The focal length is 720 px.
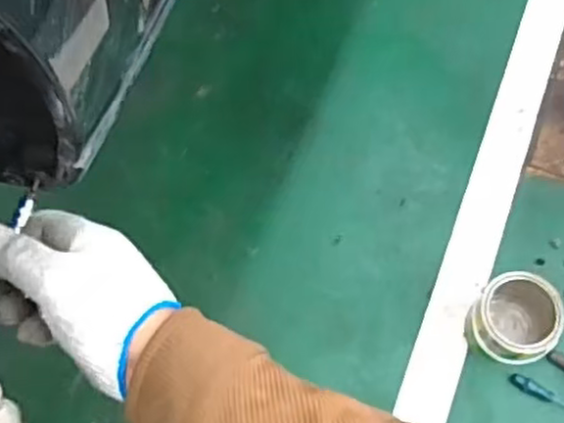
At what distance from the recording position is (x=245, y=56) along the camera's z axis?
1766 millimetres

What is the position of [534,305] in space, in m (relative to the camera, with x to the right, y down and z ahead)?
(0.525, 0.195, 1.487)

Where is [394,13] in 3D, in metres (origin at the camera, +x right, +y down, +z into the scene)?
(0.271, -0.480, 1.739)

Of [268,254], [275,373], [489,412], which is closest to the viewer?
[275,373]

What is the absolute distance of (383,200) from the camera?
1590mm

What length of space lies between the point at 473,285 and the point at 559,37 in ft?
2.29

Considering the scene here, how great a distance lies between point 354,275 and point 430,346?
215 millimetres

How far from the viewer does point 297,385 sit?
16.48 inches

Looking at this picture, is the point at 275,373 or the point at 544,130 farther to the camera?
the point at 544,130

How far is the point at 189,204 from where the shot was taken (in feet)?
5.45

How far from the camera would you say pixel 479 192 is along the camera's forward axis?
163.4cm

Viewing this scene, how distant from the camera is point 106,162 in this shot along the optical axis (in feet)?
5.57

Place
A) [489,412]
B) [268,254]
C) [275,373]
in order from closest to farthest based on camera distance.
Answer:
1. [275,373]
2. [489,412]
3. [268,254]

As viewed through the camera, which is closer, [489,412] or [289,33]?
[489,412]

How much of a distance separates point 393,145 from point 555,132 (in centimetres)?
38.8

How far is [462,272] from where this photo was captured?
5.125ft

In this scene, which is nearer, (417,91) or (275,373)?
(275,373)

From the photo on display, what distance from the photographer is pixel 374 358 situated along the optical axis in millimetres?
1493

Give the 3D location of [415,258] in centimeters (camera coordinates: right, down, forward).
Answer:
(29.2, 10.2, 156.8)

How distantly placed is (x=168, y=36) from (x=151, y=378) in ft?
4.84

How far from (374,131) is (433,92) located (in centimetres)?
18.5

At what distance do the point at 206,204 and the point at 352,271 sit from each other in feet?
1.23

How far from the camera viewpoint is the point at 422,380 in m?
1.48
